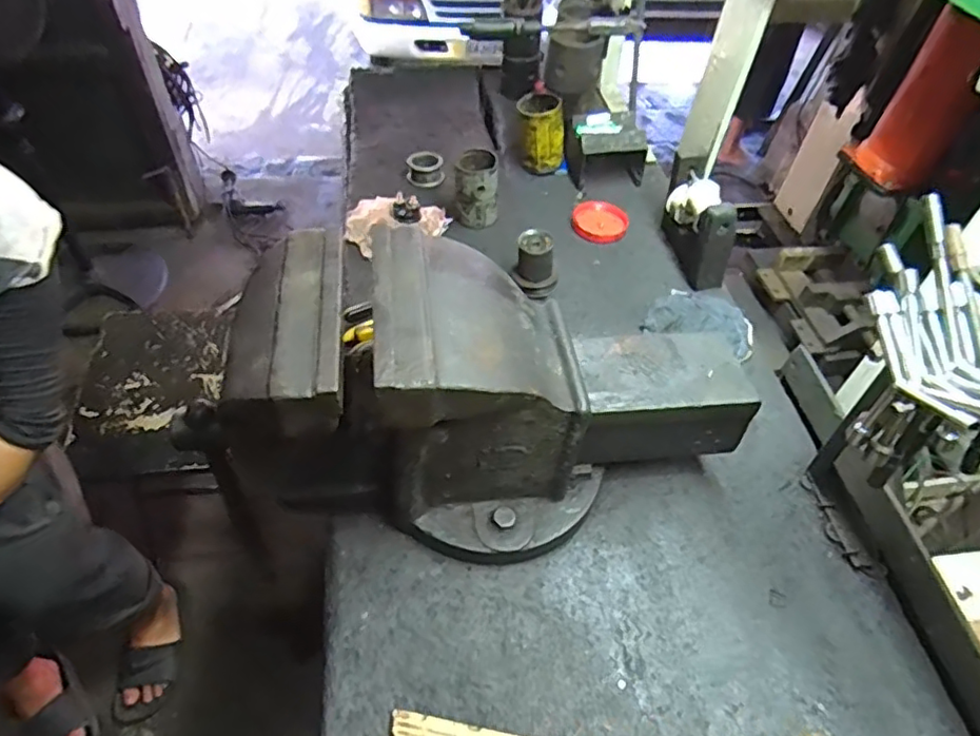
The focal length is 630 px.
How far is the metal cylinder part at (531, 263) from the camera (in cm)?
92.4
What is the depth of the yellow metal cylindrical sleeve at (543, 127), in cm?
111.3
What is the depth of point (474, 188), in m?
0.984
